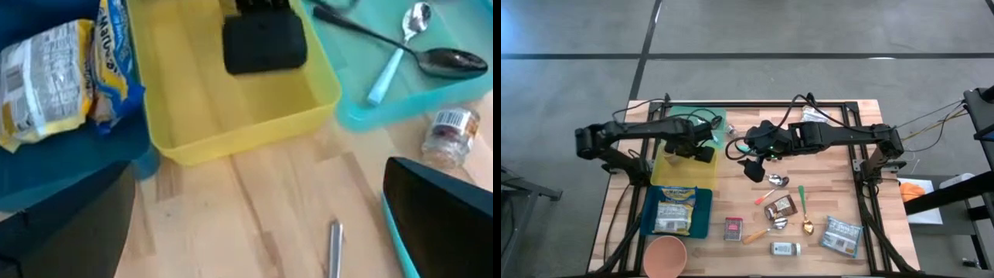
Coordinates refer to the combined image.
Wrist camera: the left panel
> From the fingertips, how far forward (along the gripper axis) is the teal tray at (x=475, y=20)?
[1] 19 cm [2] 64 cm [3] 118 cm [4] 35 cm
4
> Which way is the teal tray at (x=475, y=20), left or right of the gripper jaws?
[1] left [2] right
2
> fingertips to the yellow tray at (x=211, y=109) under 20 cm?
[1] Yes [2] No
2
